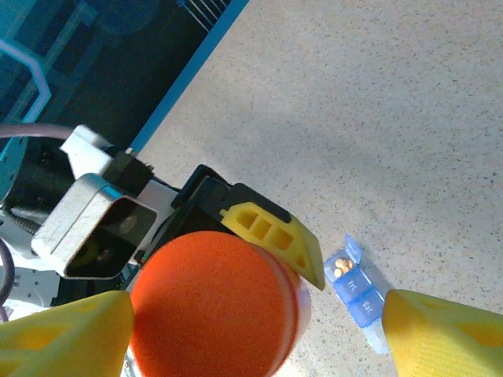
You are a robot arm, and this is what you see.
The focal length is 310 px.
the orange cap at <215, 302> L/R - left
